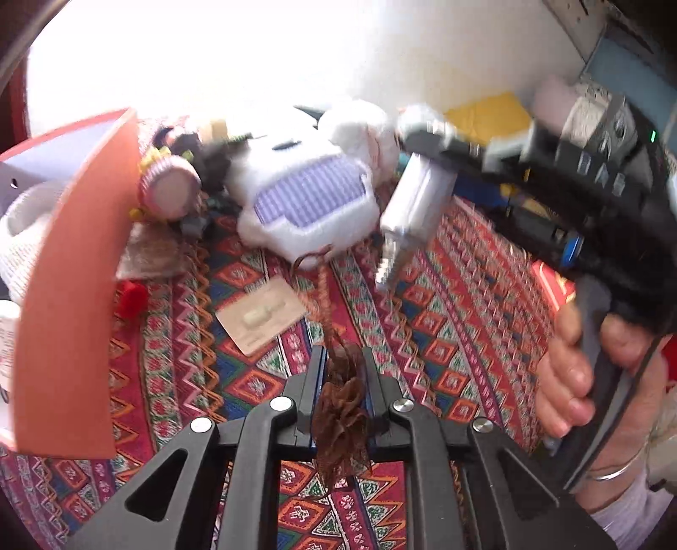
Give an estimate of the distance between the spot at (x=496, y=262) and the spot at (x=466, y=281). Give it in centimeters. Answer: 13.2 cm
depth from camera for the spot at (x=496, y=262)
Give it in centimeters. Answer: 42.7 cm
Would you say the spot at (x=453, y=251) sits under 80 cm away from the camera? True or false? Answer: true
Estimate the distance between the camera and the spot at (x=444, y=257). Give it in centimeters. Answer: 37.1 cm
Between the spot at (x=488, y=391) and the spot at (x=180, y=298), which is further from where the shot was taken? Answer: the spot at (x=488, y=391)
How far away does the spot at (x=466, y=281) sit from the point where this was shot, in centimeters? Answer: 35.7 cm
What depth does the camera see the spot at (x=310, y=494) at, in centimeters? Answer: 15.3 cm
